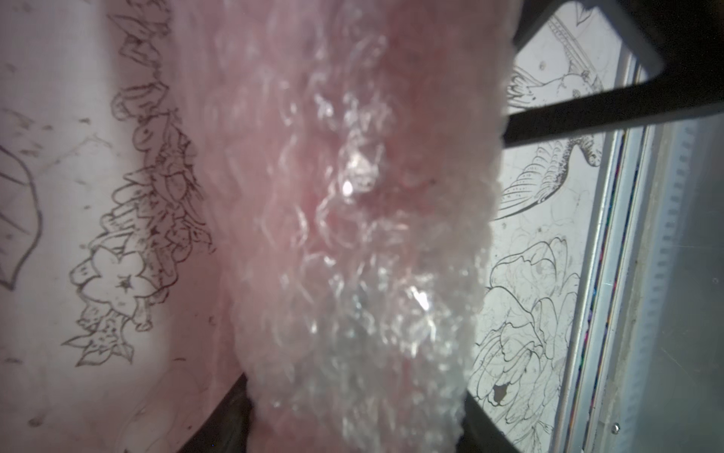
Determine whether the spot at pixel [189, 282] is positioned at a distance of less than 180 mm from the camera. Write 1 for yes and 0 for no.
1
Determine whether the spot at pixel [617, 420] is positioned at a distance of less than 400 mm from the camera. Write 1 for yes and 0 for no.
1
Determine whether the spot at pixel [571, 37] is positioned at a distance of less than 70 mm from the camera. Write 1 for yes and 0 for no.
0
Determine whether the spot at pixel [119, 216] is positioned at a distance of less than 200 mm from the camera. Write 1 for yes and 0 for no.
1
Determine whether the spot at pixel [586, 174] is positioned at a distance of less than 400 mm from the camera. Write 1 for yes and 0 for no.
1
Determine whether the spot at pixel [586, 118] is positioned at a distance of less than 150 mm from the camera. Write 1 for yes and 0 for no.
1
